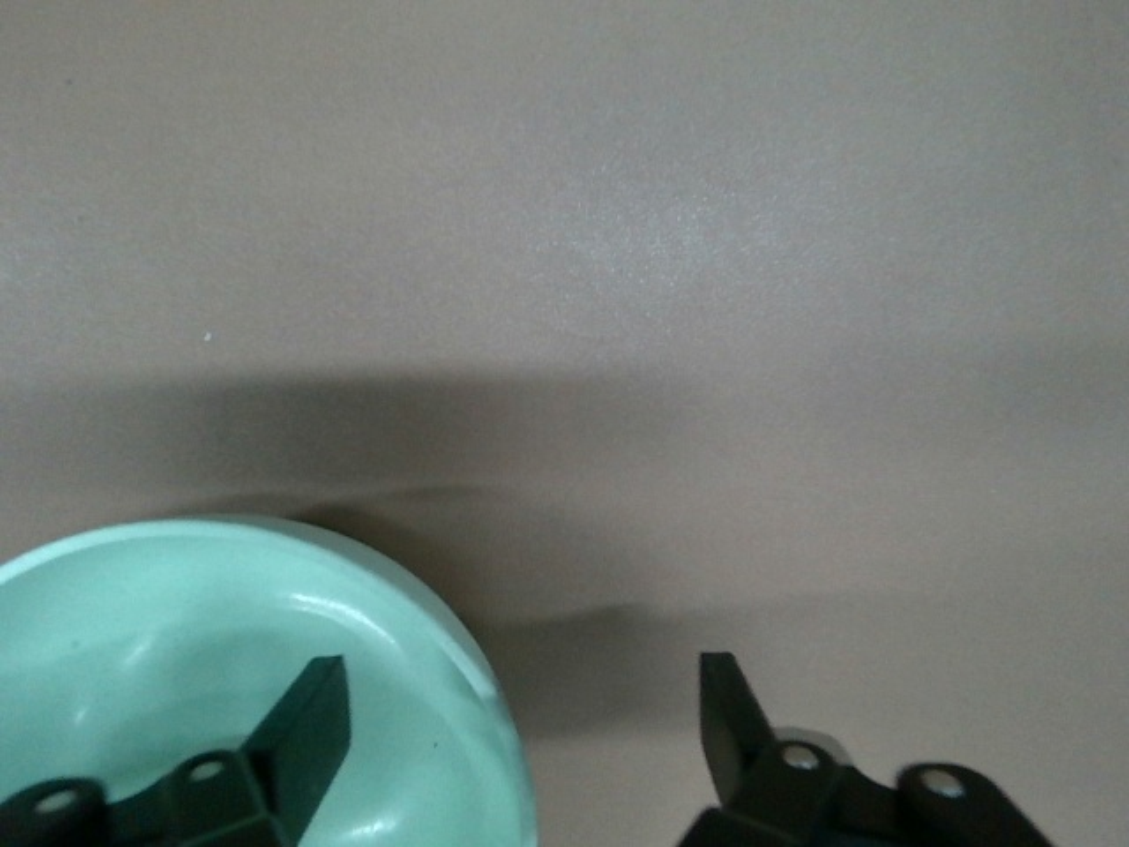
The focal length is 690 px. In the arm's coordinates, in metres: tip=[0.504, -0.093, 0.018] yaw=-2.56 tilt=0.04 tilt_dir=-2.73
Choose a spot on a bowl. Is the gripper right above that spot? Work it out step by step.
Bowl: pixel (157, 671)
Where the gripper would land: (525, 635)
Gap right in the image ≈ -0.096 m
Gap up in the image ≈ -0.005 m
Image right, in the arm's axes = (cos(yaw), sin(yaw)) = (cos(-2.56), sin(-2.56)) = (-0.836, -0.549)
Image up, in the arm's axes = (-sin(yaw), cos(yaw)) = (0.549, -0.836)
Move = gap right × image right + gap up × image up = -0.096 × (-0.836, -0.549) + (-0.005) × (0.549, -0.836) = (0.078, 0.057) m
Goal = tip + move = (0.504, -0.093) + (0.078, 0.057) = (0.582, -0.036) m
Length of the move = √(0.078² + 0.057²) = 0.097 m
Lined up (within 0.02 m)? 0.097 ≥ 0.02, so no
